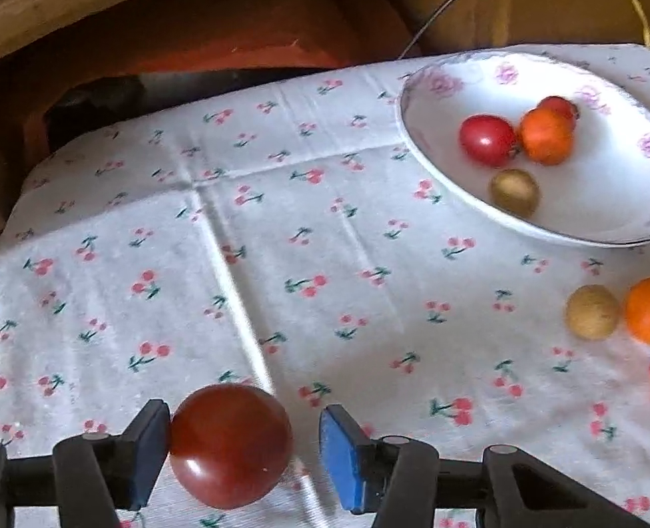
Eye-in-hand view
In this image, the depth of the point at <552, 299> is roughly 0.22 meters.
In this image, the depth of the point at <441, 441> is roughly 0.18 meters.
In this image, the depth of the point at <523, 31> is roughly 0.36 meters.
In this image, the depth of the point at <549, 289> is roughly 0.23 meters.
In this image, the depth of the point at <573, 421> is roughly 0.18 meters.
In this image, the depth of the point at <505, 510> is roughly 0.07 meters.
